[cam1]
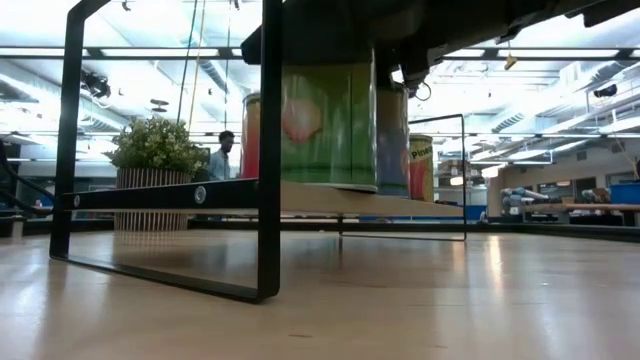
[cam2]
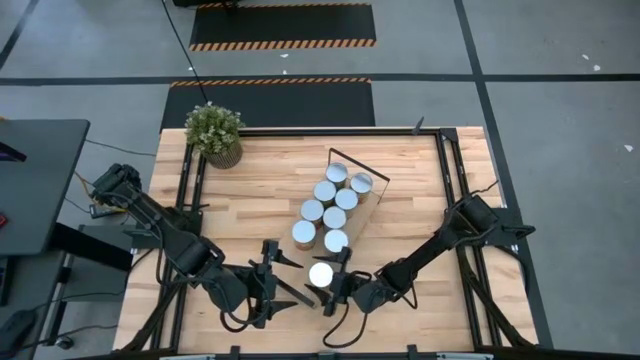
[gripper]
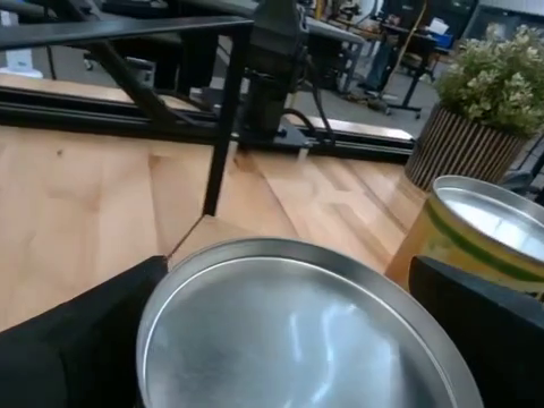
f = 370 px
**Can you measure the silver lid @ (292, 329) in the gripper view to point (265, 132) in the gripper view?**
44.1cm

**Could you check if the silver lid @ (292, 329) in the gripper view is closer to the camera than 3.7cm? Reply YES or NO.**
NO

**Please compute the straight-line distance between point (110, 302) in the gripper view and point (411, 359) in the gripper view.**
7.0cm

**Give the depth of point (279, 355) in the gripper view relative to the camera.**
8.6cm

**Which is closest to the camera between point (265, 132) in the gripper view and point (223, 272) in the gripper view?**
point (223, 272) in the gripper view

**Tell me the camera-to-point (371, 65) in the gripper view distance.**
451.7cm

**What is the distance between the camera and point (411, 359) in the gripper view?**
8.8cm

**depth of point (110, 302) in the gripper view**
7.3cm

